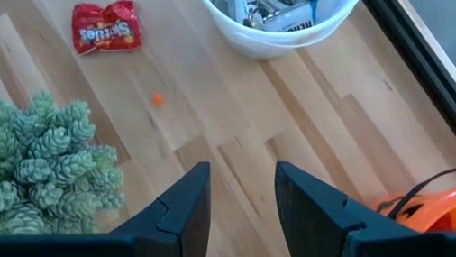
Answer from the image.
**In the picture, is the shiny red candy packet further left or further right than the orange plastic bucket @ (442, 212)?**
Left.

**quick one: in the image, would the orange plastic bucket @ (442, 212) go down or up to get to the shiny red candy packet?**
Up.

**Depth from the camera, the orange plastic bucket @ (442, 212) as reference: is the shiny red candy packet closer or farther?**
Farther.

